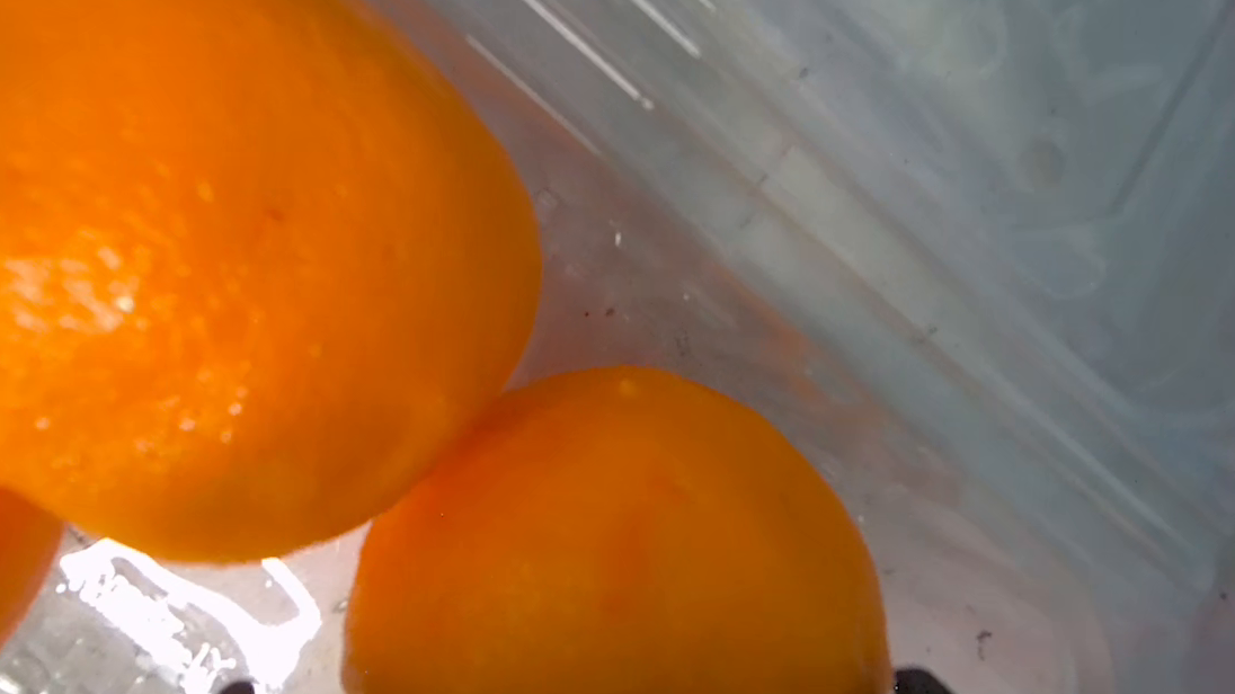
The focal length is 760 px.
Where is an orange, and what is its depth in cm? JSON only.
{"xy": [618, 676], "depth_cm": 8.4}
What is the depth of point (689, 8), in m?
0.14
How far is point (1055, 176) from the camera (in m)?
0.15
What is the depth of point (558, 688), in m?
0.09
